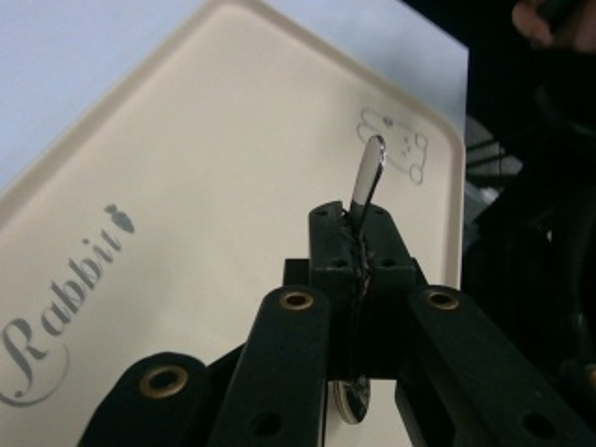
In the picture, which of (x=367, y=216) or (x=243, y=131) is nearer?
(x=367, y=216)

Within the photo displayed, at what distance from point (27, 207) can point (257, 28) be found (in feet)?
0.817

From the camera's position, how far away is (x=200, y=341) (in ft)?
0.677

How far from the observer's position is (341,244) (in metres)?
0.093

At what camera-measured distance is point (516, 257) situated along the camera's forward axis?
36.3 cm

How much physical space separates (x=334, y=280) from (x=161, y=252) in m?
0.161

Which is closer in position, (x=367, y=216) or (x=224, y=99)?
(x=367, y=216)

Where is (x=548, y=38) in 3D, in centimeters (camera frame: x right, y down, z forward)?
(22.7, -16.8, 35.8)

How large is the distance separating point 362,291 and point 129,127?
8.62 inches

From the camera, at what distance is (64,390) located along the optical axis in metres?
0.173

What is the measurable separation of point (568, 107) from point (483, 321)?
450 mm

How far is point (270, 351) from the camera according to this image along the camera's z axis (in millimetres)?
61

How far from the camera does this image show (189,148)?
264 millimetres

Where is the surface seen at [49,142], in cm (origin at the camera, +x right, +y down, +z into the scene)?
(-14.0, -4.6, 22.9)

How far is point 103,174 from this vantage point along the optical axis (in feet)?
0.755

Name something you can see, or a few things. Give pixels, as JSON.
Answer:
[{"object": "spoon", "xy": [369, 172]}]

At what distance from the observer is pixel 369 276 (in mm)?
83

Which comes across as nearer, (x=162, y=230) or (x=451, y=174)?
(x=162, y=230)
